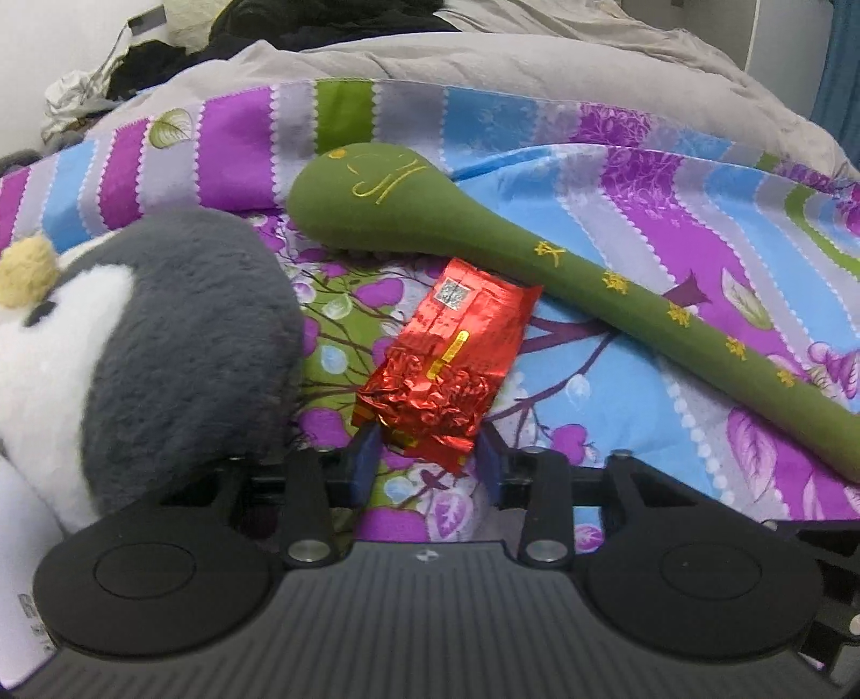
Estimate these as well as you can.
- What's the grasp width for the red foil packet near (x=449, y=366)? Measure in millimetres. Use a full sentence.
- Side to side, the width of the red foil packet near (x=449, y=366) is about 47mm.
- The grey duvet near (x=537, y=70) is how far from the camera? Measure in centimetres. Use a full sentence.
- Looking through the camera, the grey duvet near (x=537, y=70) is about 28.7cm away.
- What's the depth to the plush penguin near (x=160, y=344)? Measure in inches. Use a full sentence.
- The camera sees the plush penguin near (x=160, y=344) at a depth of 3.7in.
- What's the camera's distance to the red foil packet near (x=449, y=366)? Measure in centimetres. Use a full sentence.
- Along the camera's viewing axis, the red foil packet near (x=449, y=366) is 15.9cm out.
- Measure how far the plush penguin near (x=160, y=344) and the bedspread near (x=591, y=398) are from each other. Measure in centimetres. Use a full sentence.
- The vector from the plush penguin near (x=160, y=344) to the bedspread near (x=591, y=398) has a length of 17.6cm.
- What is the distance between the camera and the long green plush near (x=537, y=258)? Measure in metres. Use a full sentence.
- Looking through the camera, the long green plush near (x=537, y=258) is about 0.203m away.
